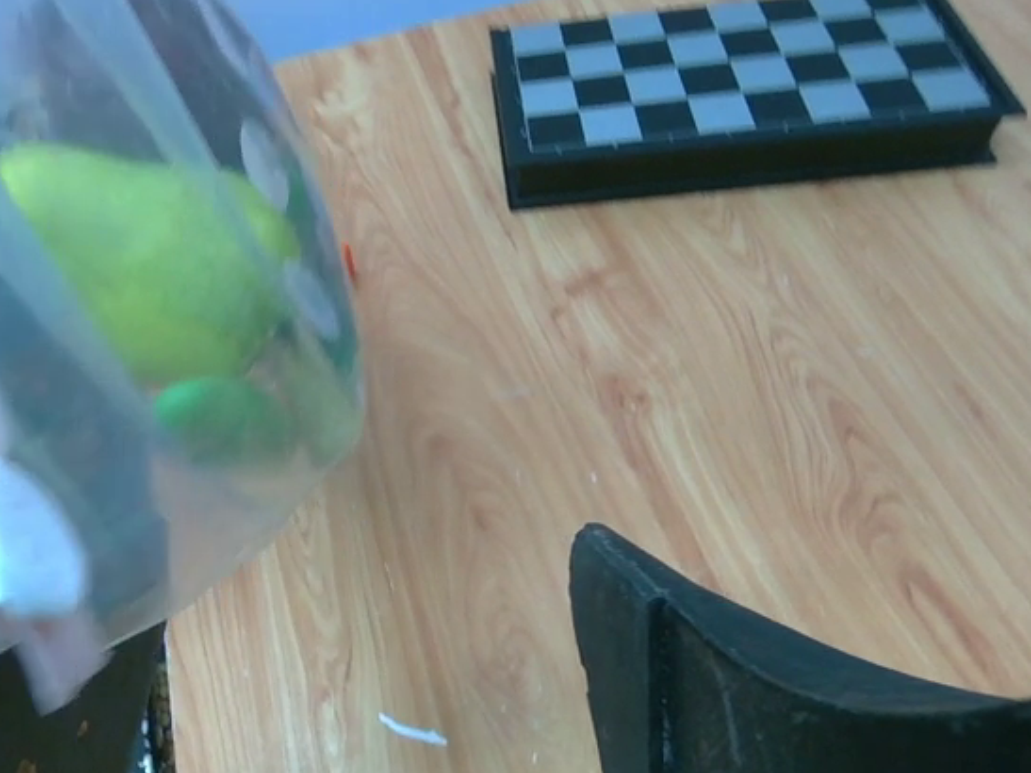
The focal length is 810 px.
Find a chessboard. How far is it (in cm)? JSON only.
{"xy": [828, 83], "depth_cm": 52.5}
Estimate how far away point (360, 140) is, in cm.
60.8
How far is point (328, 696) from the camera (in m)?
0.384
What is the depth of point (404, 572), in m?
0.414
